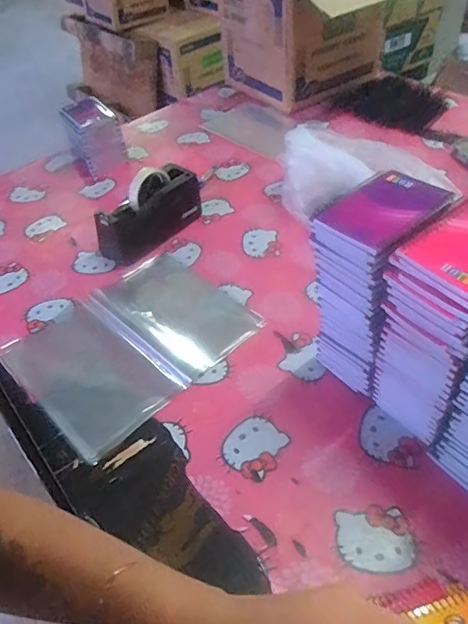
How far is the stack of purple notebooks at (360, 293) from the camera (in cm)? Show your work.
Endpoints: (405, 174), (323, 365)
Actual size: about 25.7 cm
Size in the image = sqrt((405 - 323)^2 + (365 - 174)^2) = 208 px
Focal length: about 500 px
Depth = focal length * actual size / size in the image = 500 * 25.7 / 208 = 61.8 cm
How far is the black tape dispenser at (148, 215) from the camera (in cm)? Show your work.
Endpoints: (98, 248), (197, 176)
Actual size: about 22.2 cm
Size in the image = sqrt((197 - 98)^2 + (248 - 176)^2) = 122 px
Depth = focal length * actual size / size in the image = 500 * 22.2 / 122 = 91.0 cm
